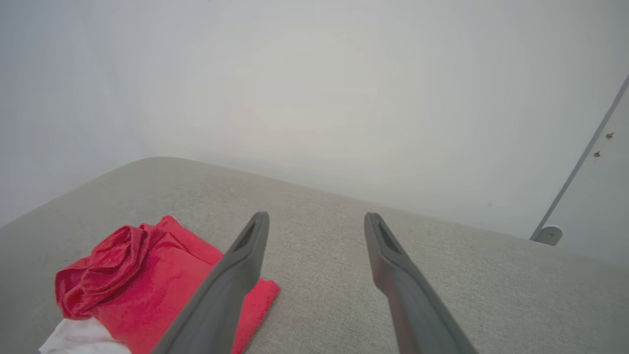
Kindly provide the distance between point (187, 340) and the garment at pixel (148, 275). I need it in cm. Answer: Around 25.8 centimeters, point to point.
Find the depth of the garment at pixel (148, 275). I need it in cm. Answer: The depth is 25.9 centimeters.
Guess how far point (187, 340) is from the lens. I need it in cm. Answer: Roughly 5.5 centimeters.
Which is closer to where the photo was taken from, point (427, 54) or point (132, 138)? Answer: Point (427, 54) is in front.
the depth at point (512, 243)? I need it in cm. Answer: I'd estimate 35.4 centimeters.
